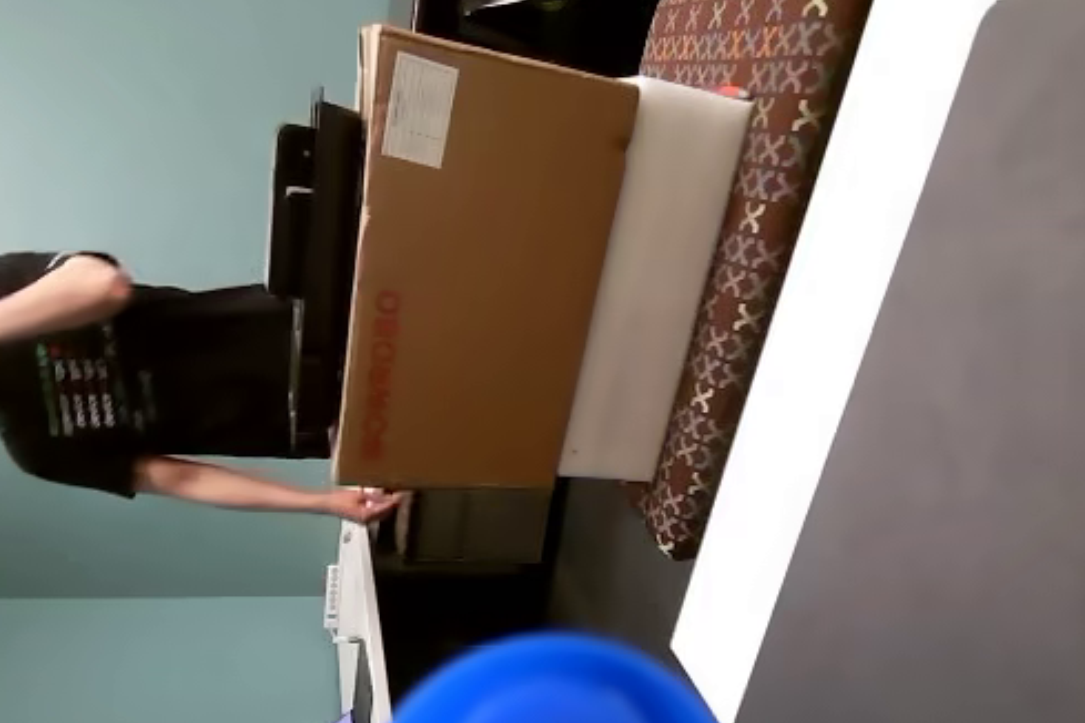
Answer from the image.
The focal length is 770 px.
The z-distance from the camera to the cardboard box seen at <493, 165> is 65.9 centimetres.
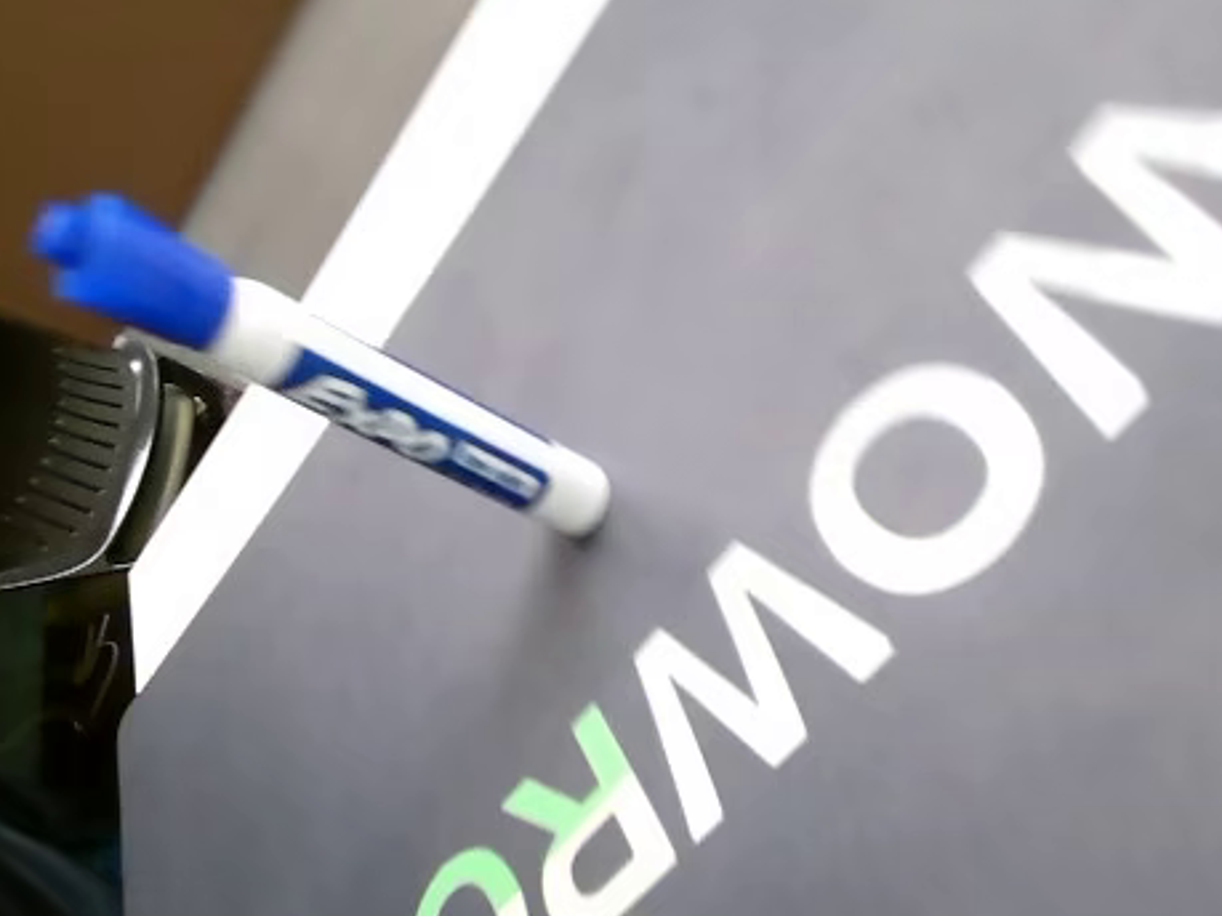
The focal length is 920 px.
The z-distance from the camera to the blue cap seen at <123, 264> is 14.4 centimetres.
